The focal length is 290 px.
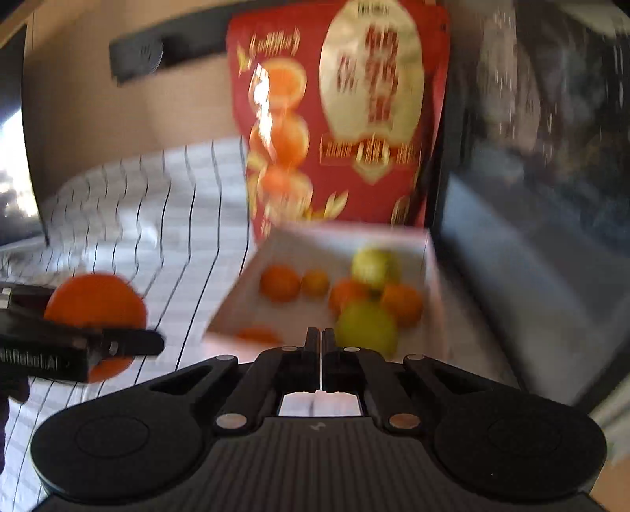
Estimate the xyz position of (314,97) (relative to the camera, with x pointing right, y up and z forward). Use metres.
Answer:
(-0.003, 0.194, 0.300)

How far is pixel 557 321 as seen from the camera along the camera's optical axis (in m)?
0.165

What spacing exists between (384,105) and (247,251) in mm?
296

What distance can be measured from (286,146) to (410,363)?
31.8cm

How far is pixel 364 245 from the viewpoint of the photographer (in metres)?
0.364

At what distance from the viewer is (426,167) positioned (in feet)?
1.102

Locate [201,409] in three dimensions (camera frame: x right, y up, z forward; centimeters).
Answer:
(-2.8, -3.5, 6.1)

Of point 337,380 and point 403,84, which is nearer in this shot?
point 337,380

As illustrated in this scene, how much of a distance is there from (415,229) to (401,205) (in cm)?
5.0

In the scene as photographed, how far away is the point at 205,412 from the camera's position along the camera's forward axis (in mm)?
61

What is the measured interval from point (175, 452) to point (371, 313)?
226 mm

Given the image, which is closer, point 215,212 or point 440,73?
point 440,73

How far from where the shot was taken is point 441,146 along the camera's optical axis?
0.355 meters

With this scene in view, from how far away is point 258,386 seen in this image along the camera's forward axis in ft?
0.232

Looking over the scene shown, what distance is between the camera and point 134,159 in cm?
43.1

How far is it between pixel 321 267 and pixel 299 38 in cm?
29.7

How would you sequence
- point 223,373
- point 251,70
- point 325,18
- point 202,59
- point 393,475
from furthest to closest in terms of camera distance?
point 202,59
point 251,70
point 325,18
point 223,373
point 393,475

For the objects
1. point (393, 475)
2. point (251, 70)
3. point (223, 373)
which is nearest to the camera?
point (393, 475)

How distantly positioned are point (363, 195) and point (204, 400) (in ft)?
1.059

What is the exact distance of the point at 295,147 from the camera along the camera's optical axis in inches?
13.23

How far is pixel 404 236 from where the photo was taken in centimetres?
34.7

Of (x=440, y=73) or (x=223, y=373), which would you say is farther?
(x=440, y=73)

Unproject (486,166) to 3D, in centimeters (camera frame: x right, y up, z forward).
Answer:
(24.3, 14.2, 35.6)
